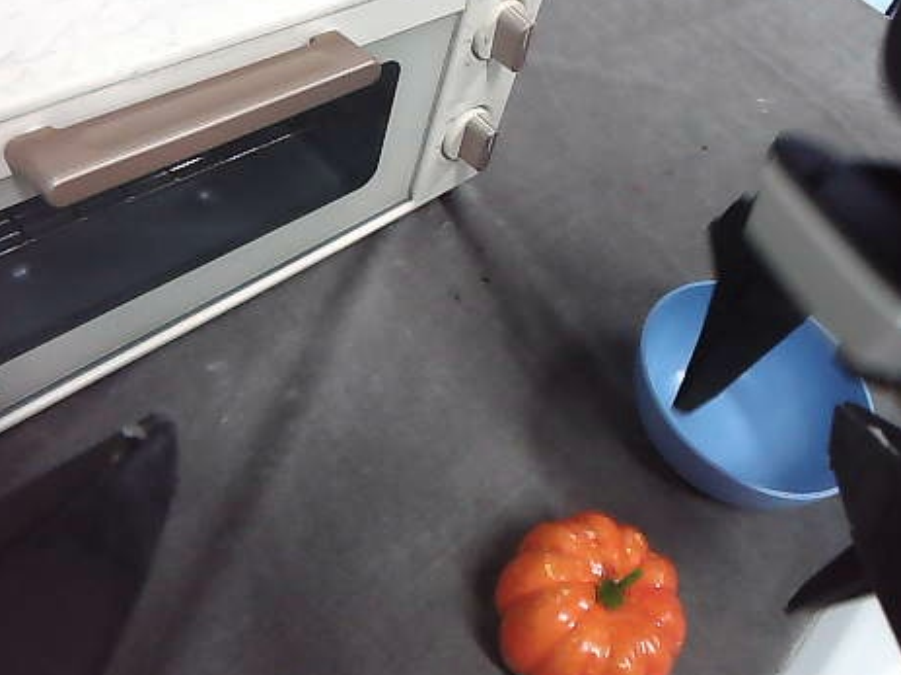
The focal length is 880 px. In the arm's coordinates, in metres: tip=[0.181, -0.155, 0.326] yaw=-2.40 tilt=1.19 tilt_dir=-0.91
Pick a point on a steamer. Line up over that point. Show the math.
Steamer: at (164, 10)
Spot straight below the gripper: below the picture
Gap right in the picture ≈ -0.112 m
Gap up in the picture ≈ 0.218 m
Picture right, in the arm's axes = (cos(yaw), sin(yaw)) = (cos(-2.40), sin(-2.40)) = (-0.737, -0.675)
Picture up, in the arm's axes = (-sin(yaw), cos(yaw)) = (0.675, -0.737)
Move = gap right * picture right + gap up * picture up = -0.112 * (-0.737, -0.675) + 0.218 * (0.675, -0.737) = (0.230, -0.085) m
Target = tip + move = (0.181, -0.155) + (0.230, -0.085) = (0.411, -0.240) m
Distance to move = sqrt(0.230^2 + (-0.085)^2) = 0.245 m
Lined up before the move (within 0.02 m)? 0.245 >= 0.02, so no
